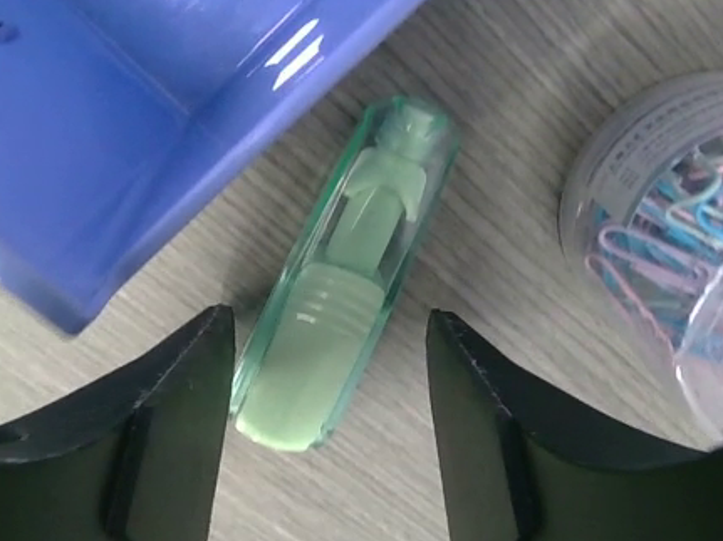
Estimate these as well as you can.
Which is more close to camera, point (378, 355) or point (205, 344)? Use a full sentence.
Of point (378, 355) and point (205, 344), the camera is closer to point (205, 344).

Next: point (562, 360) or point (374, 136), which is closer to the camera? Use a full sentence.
Weighing point (562, 360) against point (374, 136) for camera distance, the nearer is point (374, 136).

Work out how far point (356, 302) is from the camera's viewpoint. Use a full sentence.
Along the camera's viewing axis, point (356, 302) is 139 mm out.

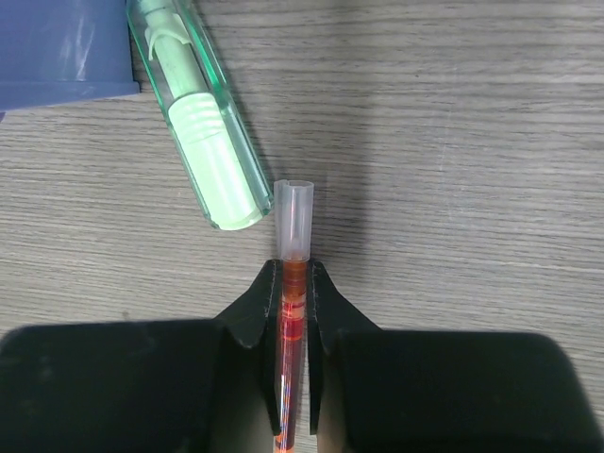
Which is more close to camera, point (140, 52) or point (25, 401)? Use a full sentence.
Of point (140, 52) and point (25, 401), the camera is closer to point (25, 401).

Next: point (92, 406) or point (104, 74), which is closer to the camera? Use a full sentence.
Weighing point (92, 406) against point (104, 74) for camera distance, the nearer is point (92, 406).

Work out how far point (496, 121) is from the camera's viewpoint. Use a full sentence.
Along the camera's viewing axis, point (496, 121) is 121 mm out.

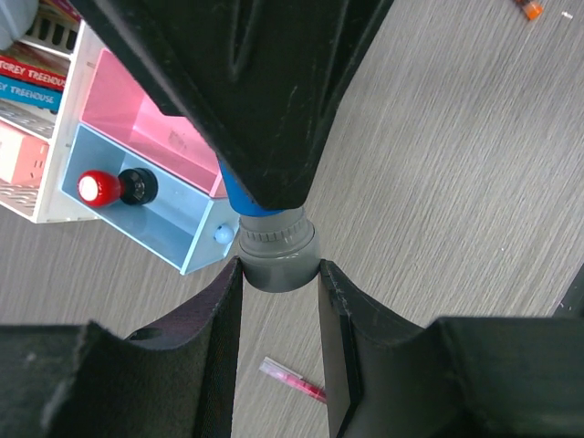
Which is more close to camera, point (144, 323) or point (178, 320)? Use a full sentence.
Of point (144, 323) and point (178, 320), the camera is closer to point (178, 320).

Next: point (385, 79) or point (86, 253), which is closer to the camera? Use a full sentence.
Weighing point (385, 79) against point (86, 253) for camera distance, the nearer is point (385, 79).

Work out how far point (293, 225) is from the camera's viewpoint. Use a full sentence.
Along the camera's viewing axis, point (293, 225) is 126 mm out.

